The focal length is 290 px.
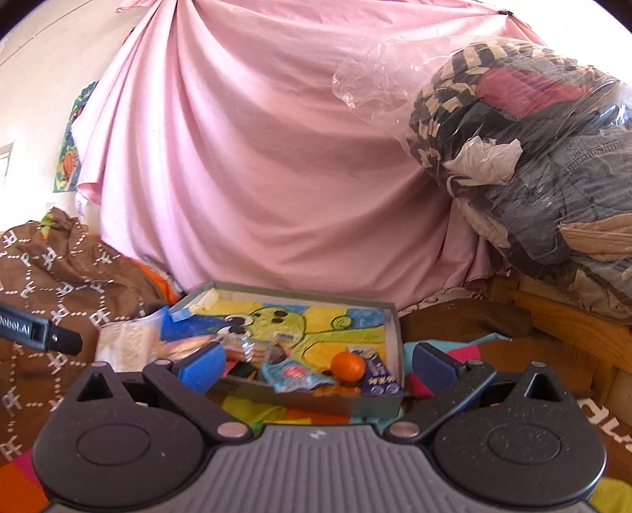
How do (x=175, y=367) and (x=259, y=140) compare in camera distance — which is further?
(x=259, y=140)

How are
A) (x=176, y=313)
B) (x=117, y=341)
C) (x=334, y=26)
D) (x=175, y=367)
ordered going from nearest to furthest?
(x=175, y=367)
(x=117, y=341)
(x=176, y=313)
(x=334, y=26)

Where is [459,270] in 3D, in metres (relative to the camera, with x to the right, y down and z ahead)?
(0.263, -0.007, 0.509)

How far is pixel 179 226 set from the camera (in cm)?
54.1

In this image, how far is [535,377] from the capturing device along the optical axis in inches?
2.69

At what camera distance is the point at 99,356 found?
0.882 feet

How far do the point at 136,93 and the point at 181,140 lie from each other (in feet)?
0.71

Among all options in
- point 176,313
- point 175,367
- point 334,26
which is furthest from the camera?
point 334,26

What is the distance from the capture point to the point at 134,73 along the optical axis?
508mm

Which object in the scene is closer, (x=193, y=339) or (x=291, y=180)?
(x=193, y=339)

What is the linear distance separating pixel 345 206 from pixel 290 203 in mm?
103

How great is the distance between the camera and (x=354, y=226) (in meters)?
0.53

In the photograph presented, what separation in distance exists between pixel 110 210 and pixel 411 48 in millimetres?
677

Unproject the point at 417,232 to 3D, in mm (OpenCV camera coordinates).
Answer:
(192, -82, 548)

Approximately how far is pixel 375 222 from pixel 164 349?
1.346 ft

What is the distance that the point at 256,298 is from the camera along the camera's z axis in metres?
0.53

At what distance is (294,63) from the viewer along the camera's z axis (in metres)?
0.52

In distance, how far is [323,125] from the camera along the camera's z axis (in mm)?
532

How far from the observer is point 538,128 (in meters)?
0.24

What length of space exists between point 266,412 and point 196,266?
14.11 inches

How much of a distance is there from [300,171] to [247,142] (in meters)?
0.13

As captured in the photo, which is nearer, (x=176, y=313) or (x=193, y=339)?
(x=193, y=339)

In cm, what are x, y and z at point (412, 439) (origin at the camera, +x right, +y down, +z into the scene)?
(2.0, 3.5, 5.3)
